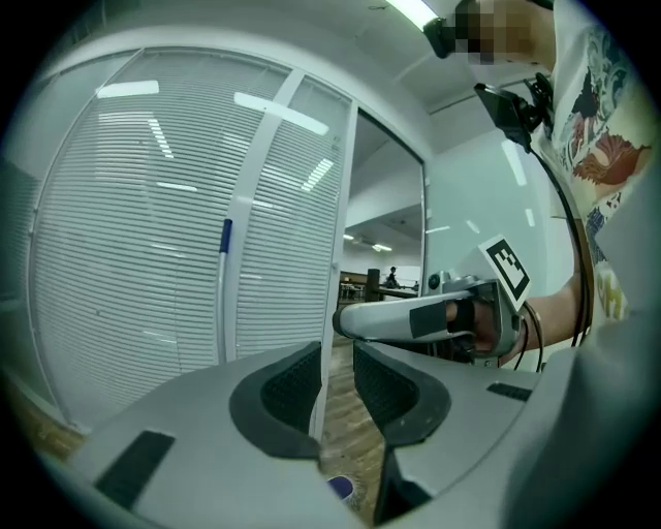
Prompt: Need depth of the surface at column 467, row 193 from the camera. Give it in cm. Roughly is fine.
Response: 98 cm

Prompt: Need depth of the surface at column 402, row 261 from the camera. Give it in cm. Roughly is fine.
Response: 461 cm

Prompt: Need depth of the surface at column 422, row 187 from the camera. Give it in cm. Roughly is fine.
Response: 137 cm

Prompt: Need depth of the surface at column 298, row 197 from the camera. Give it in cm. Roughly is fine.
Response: 69 cm

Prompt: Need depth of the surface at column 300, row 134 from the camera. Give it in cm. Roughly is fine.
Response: 68 cm

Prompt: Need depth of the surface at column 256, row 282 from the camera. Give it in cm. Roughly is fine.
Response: 60 cm

